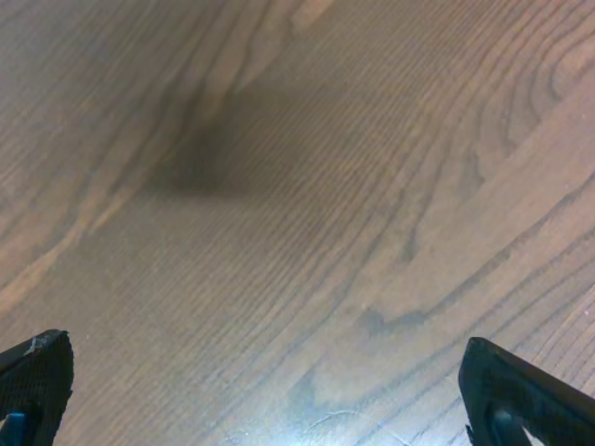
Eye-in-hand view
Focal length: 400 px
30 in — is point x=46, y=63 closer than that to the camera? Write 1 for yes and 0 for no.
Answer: 1
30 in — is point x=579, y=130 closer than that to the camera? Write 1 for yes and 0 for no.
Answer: 1
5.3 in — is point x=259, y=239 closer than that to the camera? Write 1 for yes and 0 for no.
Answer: 0
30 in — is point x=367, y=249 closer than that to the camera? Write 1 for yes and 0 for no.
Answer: 1
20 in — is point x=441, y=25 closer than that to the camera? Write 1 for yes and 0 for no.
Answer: 1
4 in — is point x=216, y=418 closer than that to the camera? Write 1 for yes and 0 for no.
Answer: 0
